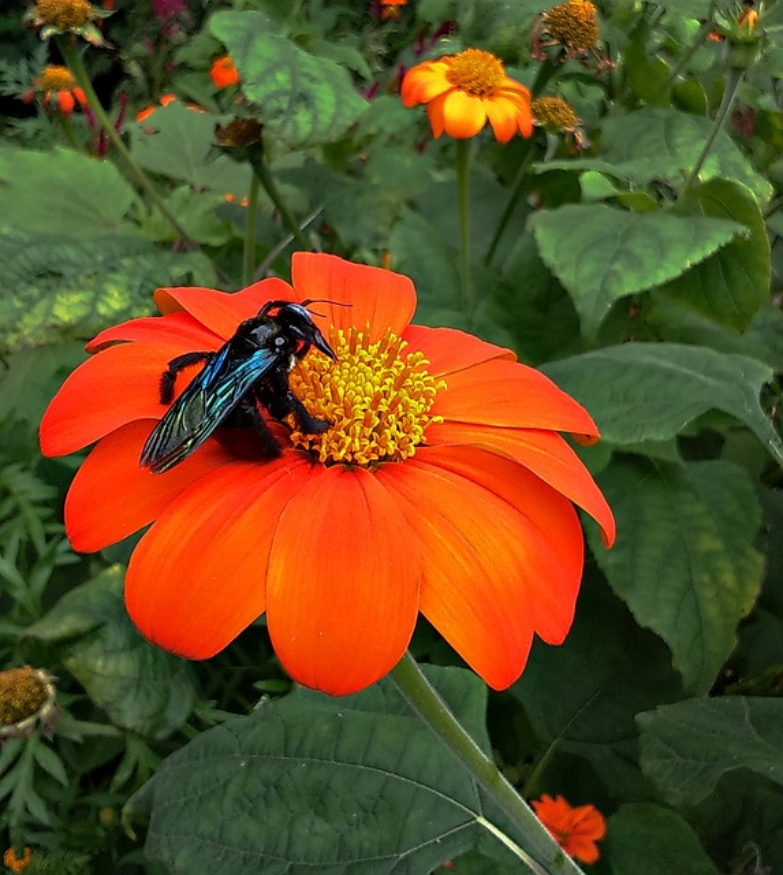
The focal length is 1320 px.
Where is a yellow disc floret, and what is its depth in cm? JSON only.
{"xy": [366, 399], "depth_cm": 19.5}
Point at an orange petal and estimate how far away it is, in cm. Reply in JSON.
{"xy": [489, 554], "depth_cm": 17.2}
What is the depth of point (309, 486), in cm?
17.6
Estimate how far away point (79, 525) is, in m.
0.17
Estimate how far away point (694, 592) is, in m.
0.25
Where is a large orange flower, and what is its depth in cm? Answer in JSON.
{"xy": [340, 495], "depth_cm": 17.4}
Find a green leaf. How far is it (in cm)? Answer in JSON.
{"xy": [325, 792], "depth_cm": 21.2}
